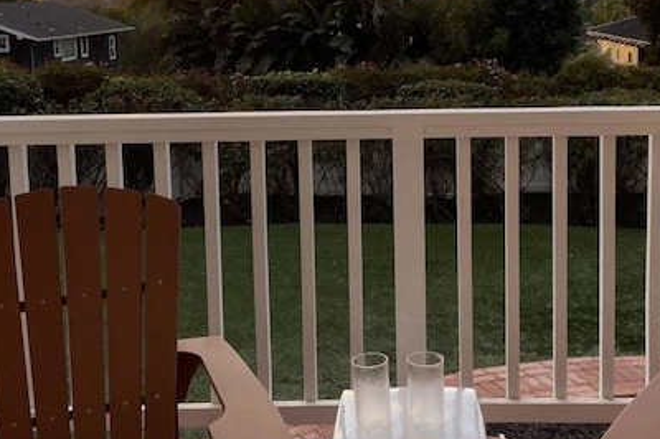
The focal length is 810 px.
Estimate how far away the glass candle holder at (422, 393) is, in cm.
179.5
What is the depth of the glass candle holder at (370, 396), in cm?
180.1
